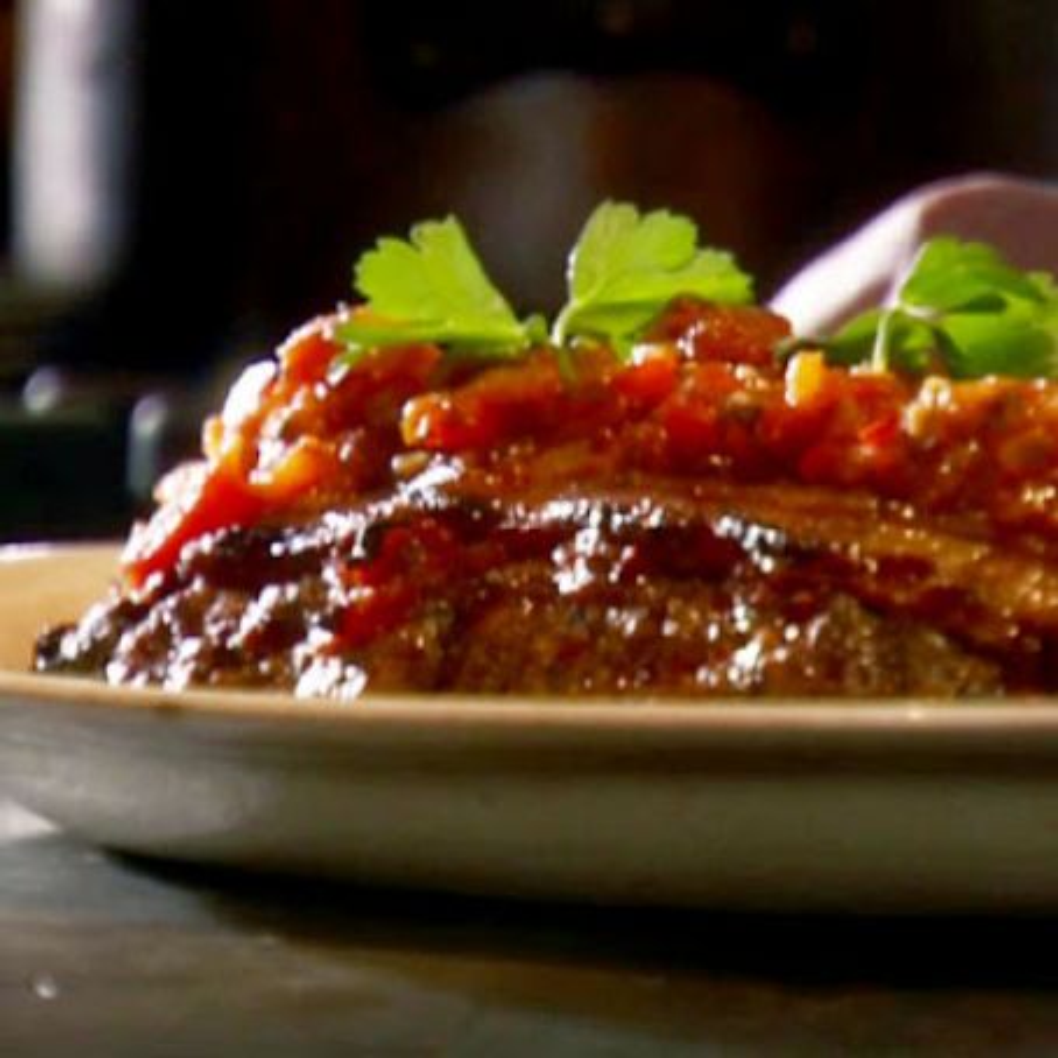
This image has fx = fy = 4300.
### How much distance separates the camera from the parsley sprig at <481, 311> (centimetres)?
about 58.5 cm

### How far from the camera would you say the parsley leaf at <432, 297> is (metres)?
about 0.585 m

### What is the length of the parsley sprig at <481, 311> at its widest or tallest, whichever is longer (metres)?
about 0.055 m

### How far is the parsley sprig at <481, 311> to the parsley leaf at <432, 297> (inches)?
about 0.3 in

